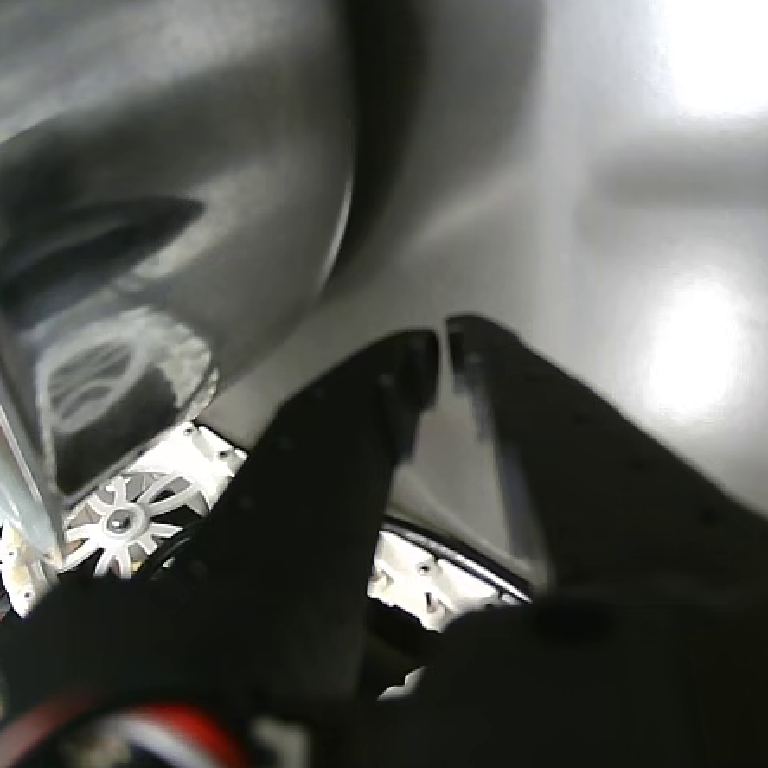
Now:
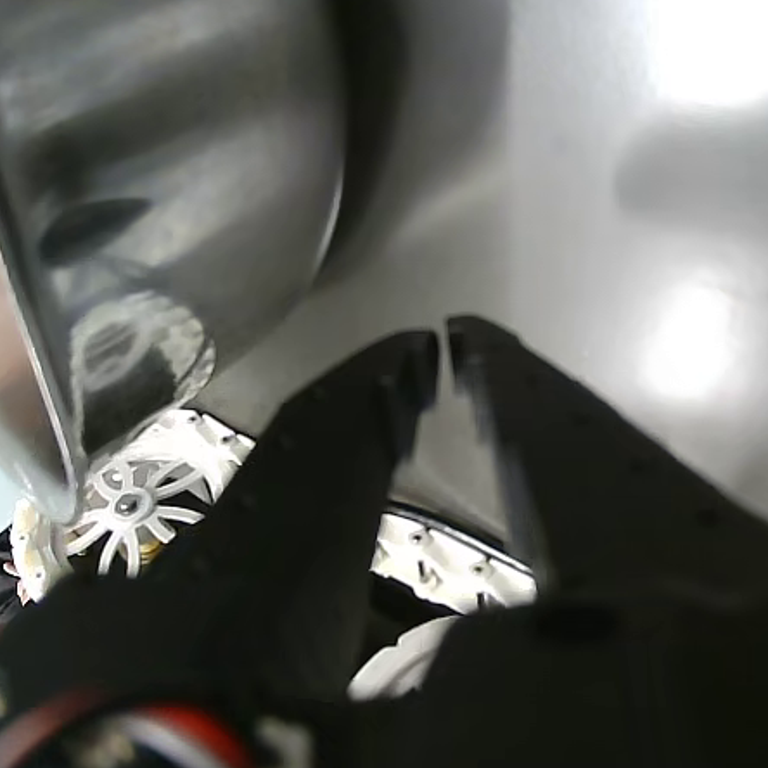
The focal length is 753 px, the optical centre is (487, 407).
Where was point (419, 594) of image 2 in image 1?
[426, 624]
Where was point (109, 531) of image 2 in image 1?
[101, 549]
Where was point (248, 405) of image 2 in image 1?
[247, 420]
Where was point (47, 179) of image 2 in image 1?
[10, 198]
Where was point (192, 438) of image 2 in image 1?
[189, 452]
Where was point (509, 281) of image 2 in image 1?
[531, 305]
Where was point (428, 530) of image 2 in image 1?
[436, 560]
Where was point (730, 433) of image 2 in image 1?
[766, 476]
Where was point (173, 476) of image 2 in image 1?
[168, 490]
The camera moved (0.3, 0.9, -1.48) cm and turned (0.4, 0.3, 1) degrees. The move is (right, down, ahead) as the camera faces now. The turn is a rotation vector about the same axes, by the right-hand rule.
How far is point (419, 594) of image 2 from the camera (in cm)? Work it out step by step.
Match in image 1: (426, 624)
Lens distortion: too large to triangulate
Depth ~ 26.4 cm
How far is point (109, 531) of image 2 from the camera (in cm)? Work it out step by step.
Match in image 1: (101, 549)
Lens distortion: too large to triangulate
Depth ~ 27.7 cm
